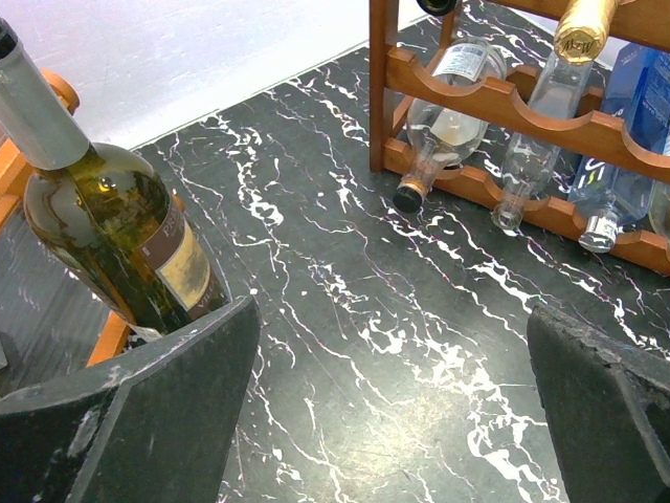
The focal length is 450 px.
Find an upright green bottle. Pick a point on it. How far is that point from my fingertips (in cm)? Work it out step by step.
Where the fingertips would meet: at (389, 309), depth ~ 14.9 cm
Upright green bottle: at (119, 231), depth ~ 25.6 cm
Ahead = object depth - fingertip depth = 25.6 - 14.9 = 10.7 cm
Right of the fingertips ~ -15.6 cm
Down from the fingertips ~ -3.2 cm
Total distance = sqrt(ahead**2 + right**2 + down**2) = sqrt(10.7**2 + (-15.6)**2 + (-3.2)**2) = 19.2 cm
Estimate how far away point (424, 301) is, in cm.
44.4
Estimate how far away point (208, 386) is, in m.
0.110
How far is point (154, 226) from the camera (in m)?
0.271
